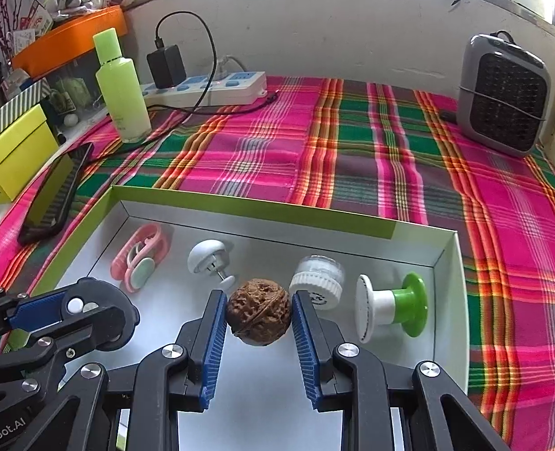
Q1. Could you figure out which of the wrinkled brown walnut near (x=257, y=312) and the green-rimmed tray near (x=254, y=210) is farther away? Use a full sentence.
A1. Checking the wrinkled brown walnut near (x=257, y=312) against the green-rimmed tray near (x=254, y=210), the farther from the camera turns out to be the green-rimmed tray.

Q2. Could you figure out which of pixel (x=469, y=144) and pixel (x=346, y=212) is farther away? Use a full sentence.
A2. Checking pixel (x=469, y=144) against pixel (x=346, y=212), the farther from the camera turns out to be pixel (x=469, y=144).

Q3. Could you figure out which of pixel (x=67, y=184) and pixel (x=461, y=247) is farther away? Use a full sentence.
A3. Checking pixel (x=67, y=184) against pixel (x=461, y=247), the farther from the camera turns out to be pixel (x=67, y=184).

